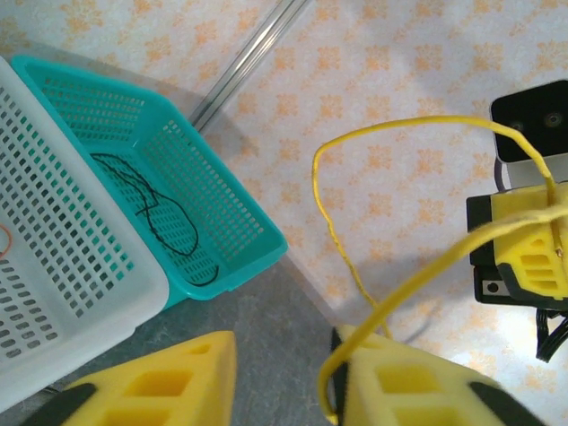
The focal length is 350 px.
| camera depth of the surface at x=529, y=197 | 145mm |
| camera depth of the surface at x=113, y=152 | 564mm |
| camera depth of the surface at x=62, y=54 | 470mm |
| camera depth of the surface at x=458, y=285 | 667mm |
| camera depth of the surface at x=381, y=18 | 658mm |
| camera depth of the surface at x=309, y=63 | 718mm |
